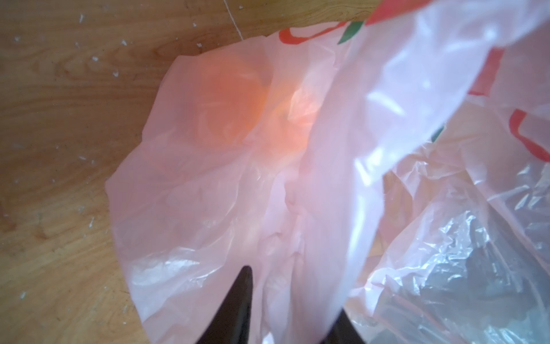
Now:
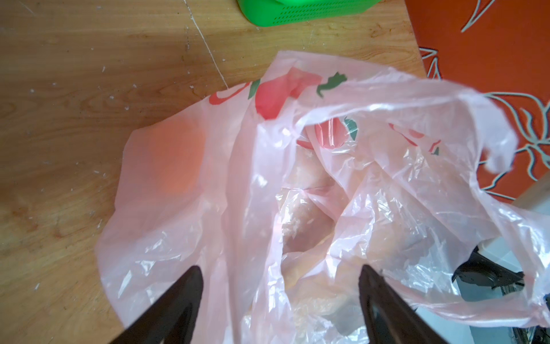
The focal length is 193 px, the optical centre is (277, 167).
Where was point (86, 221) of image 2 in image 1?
[75, 219]
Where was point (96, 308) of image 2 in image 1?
[95, 319]
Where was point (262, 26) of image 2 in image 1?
out of view
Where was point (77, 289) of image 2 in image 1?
[71, 298]
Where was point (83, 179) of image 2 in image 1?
[66, 167]
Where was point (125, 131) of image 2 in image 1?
[115, 105]
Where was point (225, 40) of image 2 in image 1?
out of view
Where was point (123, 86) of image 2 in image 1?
[109, 43]
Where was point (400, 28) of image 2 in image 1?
out of view
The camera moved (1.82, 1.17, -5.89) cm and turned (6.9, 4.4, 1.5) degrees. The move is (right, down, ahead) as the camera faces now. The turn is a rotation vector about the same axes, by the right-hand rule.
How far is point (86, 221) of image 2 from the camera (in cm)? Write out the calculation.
Same point in image 1: (75, 219)
Lens distortion: small
Without the rotation = (75, 219) rotated by (-6.9, -4.4, -1.5) degrees = (32, 258)
Parallax in x = 32 - 86 = -54 px
Pixels from centre = 32 - 277 = -245 px
Depth = (focal length · move right - pixels from centre · move ahead) / parallax = (193 · 1.82 - (-245) · (-5.89)) / (-54) = (351.26 - 1443.05) / (-54) = -1091.79 / (-54) = 20.2 cm
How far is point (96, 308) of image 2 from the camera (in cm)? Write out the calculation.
Same point in image 1: (95, 319)
Lens distortion: small, but non-square pixels can throw off triangulation
Depth ≈ 20.0 cm
